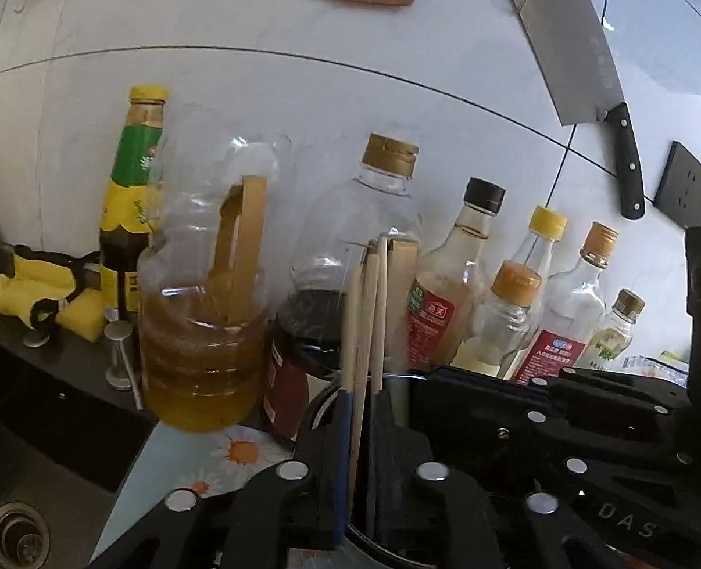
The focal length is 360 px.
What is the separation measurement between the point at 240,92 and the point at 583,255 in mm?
357

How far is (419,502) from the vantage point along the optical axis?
2.68 inches

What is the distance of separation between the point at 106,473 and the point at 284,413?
164 mm

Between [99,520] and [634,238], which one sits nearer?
[99,520]

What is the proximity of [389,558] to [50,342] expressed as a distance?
1.366ft

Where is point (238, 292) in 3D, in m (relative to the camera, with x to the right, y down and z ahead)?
(-0.076, 0.005, 0.234)

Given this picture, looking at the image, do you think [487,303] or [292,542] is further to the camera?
[487,303]

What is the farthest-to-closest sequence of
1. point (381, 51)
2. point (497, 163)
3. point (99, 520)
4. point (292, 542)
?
point (497, 163), point (381, 51), point (99, 520), point (292, 542)

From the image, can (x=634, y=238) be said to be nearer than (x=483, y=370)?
No

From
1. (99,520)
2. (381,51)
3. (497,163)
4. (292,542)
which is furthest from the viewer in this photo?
(497,163)

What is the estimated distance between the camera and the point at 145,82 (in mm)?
281

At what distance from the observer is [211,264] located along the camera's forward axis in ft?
0.808

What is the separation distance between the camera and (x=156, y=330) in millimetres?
235

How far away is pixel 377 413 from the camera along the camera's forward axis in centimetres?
10.3

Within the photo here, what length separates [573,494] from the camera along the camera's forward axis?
7.4 cm

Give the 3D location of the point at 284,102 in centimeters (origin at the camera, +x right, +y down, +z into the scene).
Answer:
(-6.0, -16.6, 29.2)

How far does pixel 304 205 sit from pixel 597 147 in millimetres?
304

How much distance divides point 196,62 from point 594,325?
0.472 meters

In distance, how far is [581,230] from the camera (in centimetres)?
32.0

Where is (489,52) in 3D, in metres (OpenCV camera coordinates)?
(0.123, -0.214, 0.258)

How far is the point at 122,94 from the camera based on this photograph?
285mm

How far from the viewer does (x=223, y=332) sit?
0.244 meters

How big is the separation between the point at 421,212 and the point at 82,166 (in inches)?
15.34
